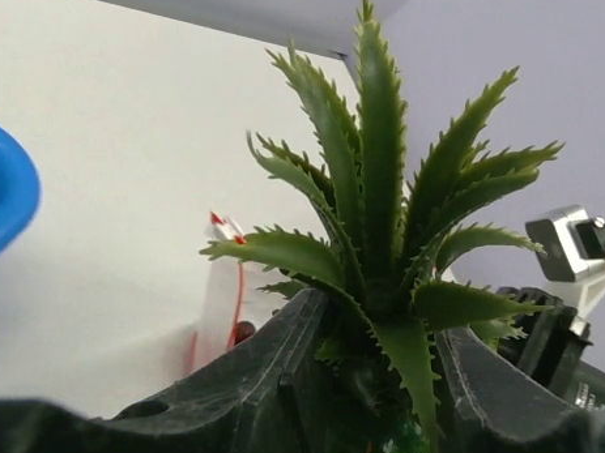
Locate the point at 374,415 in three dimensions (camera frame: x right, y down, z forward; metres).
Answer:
(0.017, 0.044, 0.130)

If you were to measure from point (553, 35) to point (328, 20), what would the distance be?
1.108ft

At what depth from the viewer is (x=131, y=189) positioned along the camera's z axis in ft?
1.785

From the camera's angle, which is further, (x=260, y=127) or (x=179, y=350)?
(x=260, y=127)

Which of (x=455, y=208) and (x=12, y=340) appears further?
(x=12, y=340)

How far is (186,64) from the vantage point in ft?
2.240

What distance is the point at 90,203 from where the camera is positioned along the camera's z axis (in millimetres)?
509

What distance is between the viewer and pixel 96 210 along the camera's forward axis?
51.0cm

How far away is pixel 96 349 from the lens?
0.449 metres

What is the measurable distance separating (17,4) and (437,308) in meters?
0.576

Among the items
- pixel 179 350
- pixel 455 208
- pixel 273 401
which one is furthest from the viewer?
pixel 179 350

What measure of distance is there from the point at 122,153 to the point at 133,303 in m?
0.152

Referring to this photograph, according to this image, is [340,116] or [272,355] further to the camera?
[340,116]

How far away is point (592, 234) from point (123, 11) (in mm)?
559

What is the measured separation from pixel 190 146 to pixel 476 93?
446mm

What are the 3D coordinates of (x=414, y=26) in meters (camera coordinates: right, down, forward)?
(0.180, -0.318, 0.890)

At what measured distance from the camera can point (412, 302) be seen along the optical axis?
0.126m

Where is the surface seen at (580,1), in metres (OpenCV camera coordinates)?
(0.378, -0.308, 0.725)

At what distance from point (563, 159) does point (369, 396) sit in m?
0.727

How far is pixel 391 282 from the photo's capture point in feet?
0.418

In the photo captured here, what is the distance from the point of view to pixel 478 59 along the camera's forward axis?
0.824 meters

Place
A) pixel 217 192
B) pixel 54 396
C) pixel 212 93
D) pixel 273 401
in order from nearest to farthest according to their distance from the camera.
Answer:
1. pixel 273 401
2. pixel 54 396
3. pixel 217 192
4. pixel 212 93

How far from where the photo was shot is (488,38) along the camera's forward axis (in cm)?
81.4
